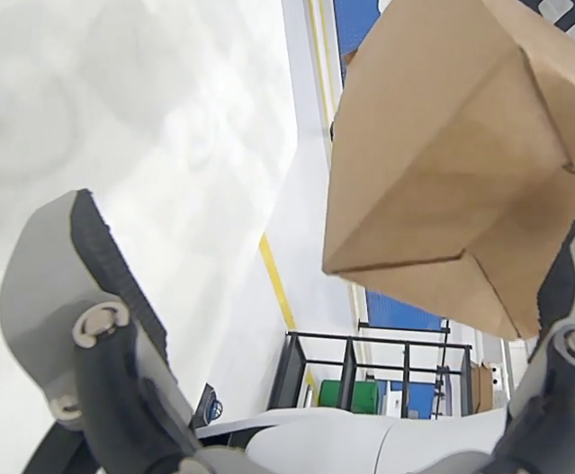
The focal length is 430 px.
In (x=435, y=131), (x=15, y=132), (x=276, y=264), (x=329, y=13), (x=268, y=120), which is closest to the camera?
(x=435, y=131)

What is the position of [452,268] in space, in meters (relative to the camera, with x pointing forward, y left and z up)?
(0.127, -0.050, -0.010)

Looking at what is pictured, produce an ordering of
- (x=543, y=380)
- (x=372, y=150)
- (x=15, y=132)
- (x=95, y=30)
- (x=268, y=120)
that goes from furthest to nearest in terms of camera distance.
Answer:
(x=268, y=120), (x=95, y=30), (x=15, y=132), (x=372, y=150), (x=543, y=380)

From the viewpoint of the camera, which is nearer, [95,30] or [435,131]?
[435,131]

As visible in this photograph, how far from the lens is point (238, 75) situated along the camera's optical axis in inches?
18.39

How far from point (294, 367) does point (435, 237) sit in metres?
2.654

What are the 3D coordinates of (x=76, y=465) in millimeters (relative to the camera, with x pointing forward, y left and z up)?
(82, 37, -40)

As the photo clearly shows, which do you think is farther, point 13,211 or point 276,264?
point 276,264

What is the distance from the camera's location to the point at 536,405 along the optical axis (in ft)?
0.230

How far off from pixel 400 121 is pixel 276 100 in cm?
50.9

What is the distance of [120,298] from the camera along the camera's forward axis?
0.295ft

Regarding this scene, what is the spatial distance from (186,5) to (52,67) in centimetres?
16.0

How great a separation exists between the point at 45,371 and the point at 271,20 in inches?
21.77

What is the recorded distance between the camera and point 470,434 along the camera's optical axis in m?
0.473

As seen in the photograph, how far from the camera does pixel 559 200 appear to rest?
0.103m

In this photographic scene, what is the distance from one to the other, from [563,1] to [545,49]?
0.579 ft

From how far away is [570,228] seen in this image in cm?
11.0

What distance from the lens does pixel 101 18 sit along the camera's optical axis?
0.262 metres

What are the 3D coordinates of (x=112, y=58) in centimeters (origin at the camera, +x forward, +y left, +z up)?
(27.5, 10.9, 11.2)

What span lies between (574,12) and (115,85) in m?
0.276

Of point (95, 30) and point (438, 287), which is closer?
point (438, 287)

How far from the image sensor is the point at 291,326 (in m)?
2.729

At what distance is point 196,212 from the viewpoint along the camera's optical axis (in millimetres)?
405
